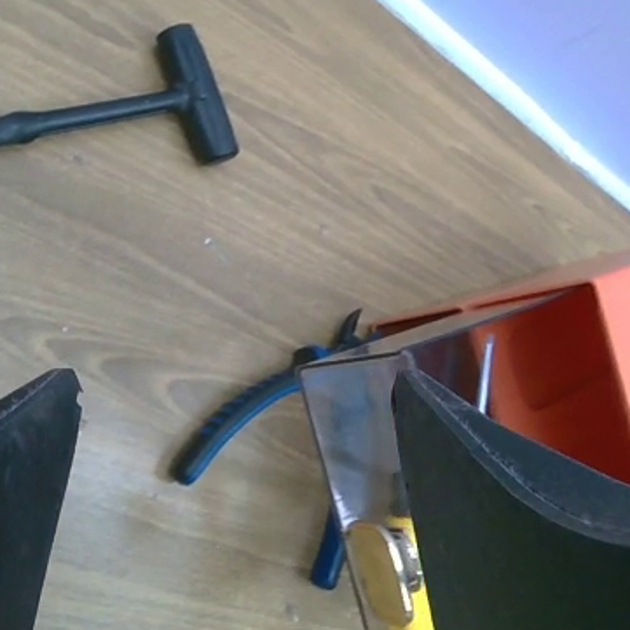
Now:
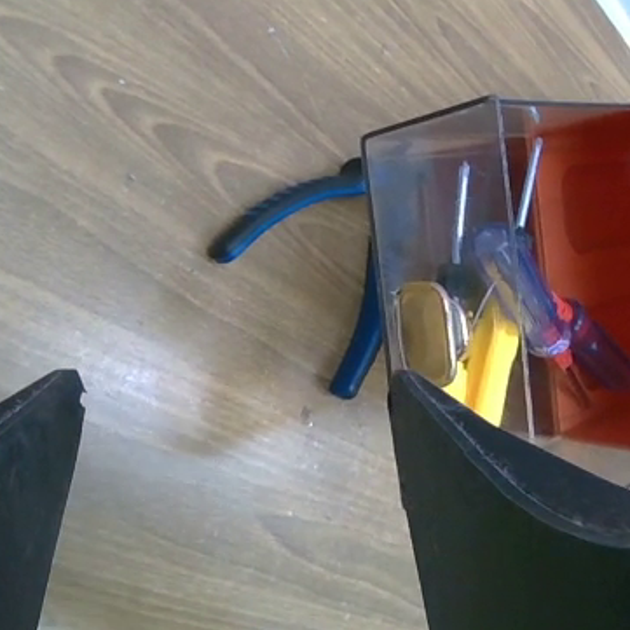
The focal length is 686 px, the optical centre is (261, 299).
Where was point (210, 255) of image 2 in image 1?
[171, 477]
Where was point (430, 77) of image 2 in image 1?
[371, 243]
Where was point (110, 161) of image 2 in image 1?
hidden
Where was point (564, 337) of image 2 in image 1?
hidden
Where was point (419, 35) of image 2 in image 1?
[355, 206]
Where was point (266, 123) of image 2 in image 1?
[212, 331]
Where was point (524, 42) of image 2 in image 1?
[461, 185]
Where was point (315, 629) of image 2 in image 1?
out of view
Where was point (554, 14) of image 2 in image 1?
[487, 150]
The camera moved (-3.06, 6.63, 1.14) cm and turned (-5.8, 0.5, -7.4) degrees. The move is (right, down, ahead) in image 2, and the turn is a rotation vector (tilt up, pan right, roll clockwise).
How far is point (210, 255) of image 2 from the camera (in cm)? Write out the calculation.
In image 1: (171, 477)
Lens distortion: small
With the camera's turn undone = (171, 477) rotated by (5.8, -0.5, 7.4) degrees = (149, 392)
Disparity in y = 392 - 255 = 137 px
Pixels from centre = 392 - 299 = 93 px
Depth = (focal length * move down - pixels from centre * move ahead) / disparity = (686 * 6.63 - 93 * 1.14) / 137 = (4548.18 - 106.02) / 137 = 4442.16 / 137 = 32.4 cm
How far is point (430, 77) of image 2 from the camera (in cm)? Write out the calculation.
In image 1: (371, 243)
Lens distortion: small
With the camera's turn undone = (371, 243) rotated by (5.8, -0.5, 7.4) degrees = (377, 187)
Disparity in y = 187 - 77 = 110 px
Pixels from centre = 187 - 299 = -112 px
Depth = (focal length * move down - pixels from centre * move ahead) / disparity = (686 * 6.63 - (-112) * 1.14) / 110 = (4548.18 - (-127.68)) / 110 = 4675.86 / 110 = 42.5 cm
